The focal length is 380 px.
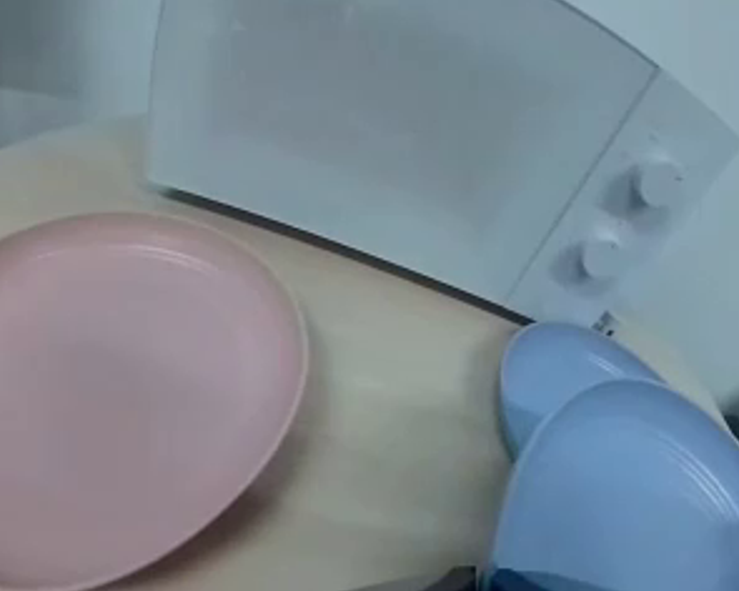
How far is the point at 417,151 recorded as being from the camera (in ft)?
0.948

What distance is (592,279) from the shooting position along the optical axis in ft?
0.993

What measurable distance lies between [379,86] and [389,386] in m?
0.213

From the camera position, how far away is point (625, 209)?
0.264 m

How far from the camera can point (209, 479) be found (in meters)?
0.172

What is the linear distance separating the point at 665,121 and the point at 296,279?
0.309 metres

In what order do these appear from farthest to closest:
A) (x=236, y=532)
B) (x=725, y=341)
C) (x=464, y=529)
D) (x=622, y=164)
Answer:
1. (x=725, y=341)
2. (x=622, y=164)
3. (x=464, y=529)
4. (x=236, y=532)

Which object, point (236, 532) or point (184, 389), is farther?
point (184, 389)

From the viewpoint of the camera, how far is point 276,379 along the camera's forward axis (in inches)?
8.51

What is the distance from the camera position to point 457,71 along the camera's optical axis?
25.1cm

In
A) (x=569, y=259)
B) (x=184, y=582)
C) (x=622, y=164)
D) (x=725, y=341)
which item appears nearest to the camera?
(x=184, y=582)

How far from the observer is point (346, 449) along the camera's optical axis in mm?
212

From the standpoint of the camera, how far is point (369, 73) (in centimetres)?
26.7

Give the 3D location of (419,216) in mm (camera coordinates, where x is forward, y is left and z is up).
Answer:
(316, -39, 66)

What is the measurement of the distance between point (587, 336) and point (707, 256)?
0.591 m

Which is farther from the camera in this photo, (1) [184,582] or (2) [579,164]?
(2) [579,164]

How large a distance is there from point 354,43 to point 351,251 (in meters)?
0.177

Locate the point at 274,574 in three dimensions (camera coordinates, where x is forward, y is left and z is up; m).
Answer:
(0.150, 0.052, -0.125)

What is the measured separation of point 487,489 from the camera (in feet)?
0.681

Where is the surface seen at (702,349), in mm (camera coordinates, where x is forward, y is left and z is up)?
(716, -836, -99)

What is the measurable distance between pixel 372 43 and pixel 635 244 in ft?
0.843

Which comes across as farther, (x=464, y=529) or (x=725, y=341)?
(x=725, y=341)

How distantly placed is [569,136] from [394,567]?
306 mm
